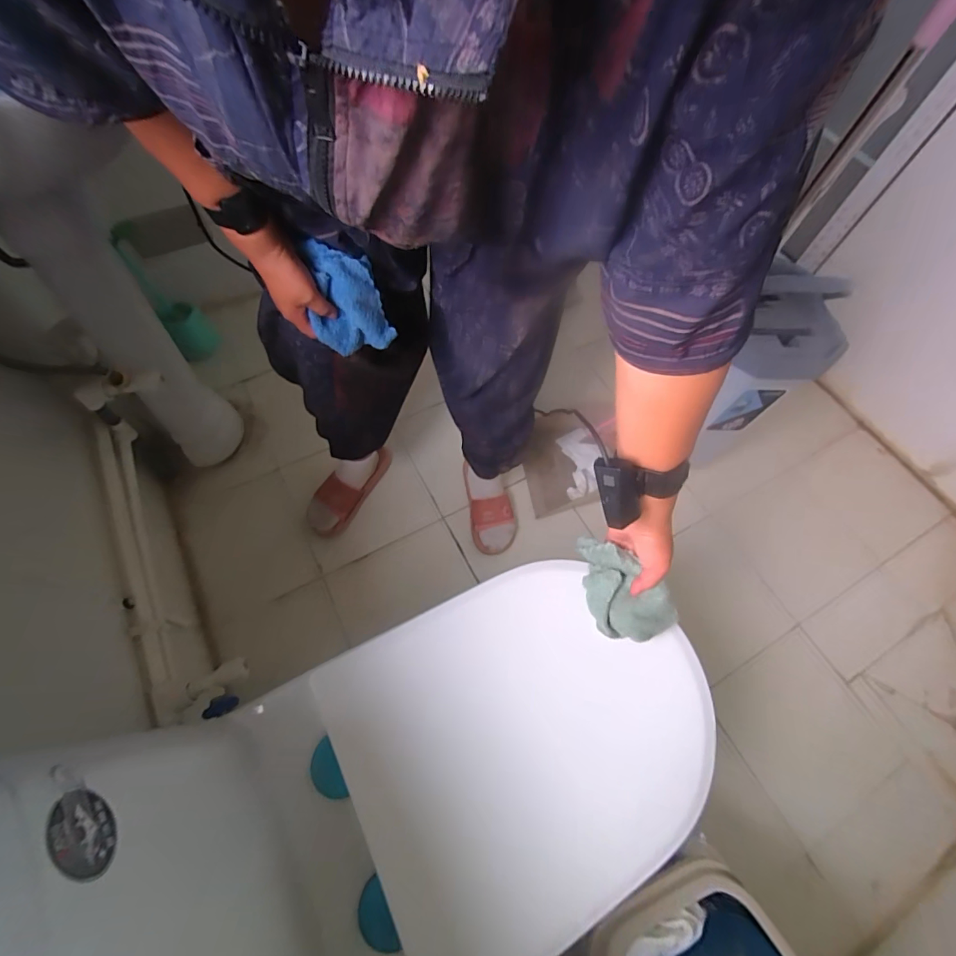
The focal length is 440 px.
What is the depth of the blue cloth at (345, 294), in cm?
57.4
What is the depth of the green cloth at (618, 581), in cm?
53.9
